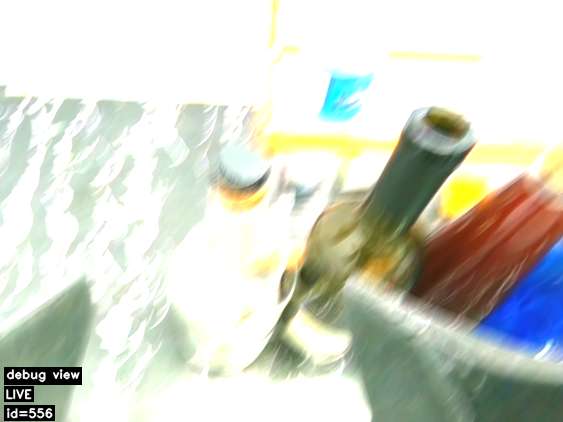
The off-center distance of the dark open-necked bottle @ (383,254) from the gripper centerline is 0.10m right.
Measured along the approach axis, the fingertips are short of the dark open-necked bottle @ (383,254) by 0.06m.
